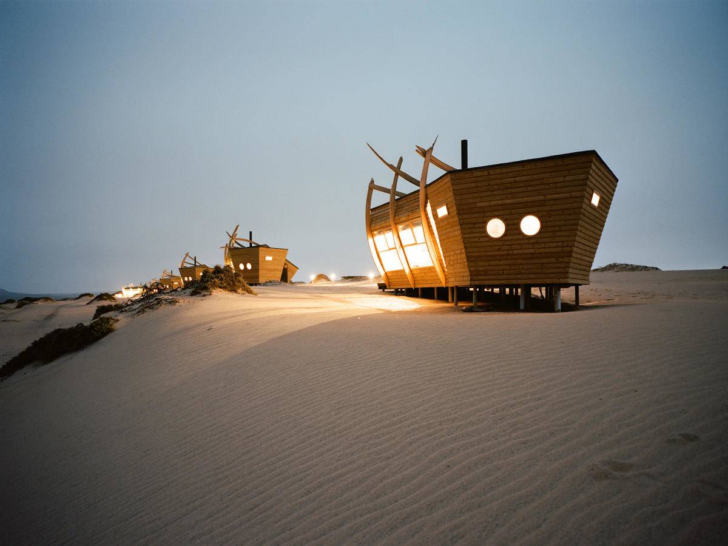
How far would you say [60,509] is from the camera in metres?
3.59

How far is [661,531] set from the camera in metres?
2.04

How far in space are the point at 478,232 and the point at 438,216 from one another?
237cm

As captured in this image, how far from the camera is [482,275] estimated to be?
12.8 metres

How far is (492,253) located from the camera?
1255 centimetres

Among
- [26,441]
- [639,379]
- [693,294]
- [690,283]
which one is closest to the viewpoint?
[639,379]

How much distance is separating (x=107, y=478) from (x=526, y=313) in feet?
36.3

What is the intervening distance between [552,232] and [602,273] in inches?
1460

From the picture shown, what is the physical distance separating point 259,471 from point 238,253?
32.7 meters

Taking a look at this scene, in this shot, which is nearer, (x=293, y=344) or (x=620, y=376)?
(x=620, y=376)

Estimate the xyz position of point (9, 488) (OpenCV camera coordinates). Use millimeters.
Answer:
(-4335, 2637, 4305)

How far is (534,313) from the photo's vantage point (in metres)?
10.7

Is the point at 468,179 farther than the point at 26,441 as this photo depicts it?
Yes

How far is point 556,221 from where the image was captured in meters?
11.6

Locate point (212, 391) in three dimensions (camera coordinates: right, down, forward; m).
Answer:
(-2.36, 1.84, 5.47)

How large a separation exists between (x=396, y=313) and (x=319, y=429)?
25.2ft

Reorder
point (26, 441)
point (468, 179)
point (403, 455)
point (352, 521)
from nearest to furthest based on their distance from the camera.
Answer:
point (352, 521) < point (403, 455) < point (26, 441) < point (468, 179)

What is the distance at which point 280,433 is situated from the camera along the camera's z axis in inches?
152

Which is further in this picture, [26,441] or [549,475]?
[26,441]

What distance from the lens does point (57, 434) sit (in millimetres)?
5461

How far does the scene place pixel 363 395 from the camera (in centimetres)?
443

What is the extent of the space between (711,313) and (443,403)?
23.9ft

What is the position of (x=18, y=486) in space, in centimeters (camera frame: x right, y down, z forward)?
(-421, 261, 429)
